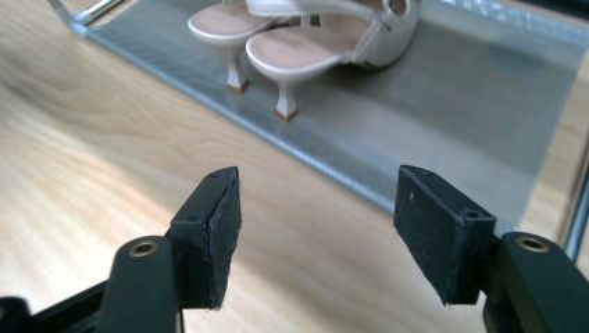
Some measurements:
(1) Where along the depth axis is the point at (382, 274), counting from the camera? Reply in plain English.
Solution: Looking through the camera, the point at (382, 274) is about 19.4 cm away.
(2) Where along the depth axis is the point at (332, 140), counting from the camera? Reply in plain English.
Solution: Looking through the camera, the point at (332, 140) is about 24.2 cm away.
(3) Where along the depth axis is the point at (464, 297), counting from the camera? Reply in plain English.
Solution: Looking through the camera, the point at (464, 297) is about 7.4 cm away.
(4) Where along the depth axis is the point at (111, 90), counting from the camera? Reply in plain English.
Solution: Looking through the camera, the point at (111, 90) is about 27.9 cm away.
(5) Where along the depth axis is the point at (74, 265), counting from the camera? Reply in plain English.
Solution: Looking through the camera, the point at (74, 265) is about 20.4 cm away.
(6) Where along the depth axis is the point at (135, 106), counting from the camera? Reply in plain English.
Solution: Looking through the camera, the point at (135, 106) is about 26.9 cm away.
